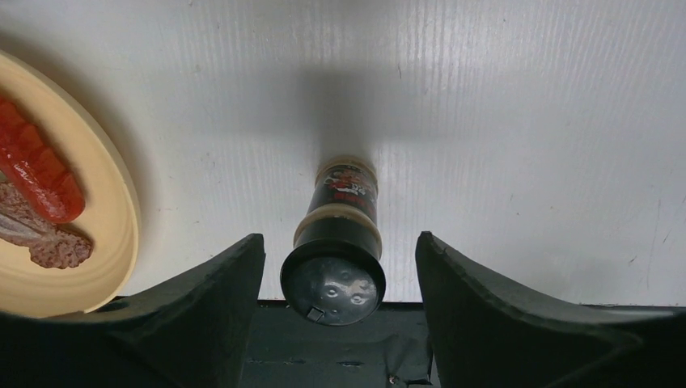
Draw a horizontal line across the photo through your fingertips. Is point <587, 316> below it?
yes
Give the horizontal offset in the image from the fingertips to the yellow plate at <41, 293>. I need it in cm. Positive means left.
23.1
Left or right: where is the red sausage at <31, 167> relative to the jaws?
left
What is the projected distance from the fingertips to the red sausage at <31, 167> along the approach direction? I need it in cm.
6.2
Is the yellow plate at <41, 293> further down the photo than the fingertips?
yes
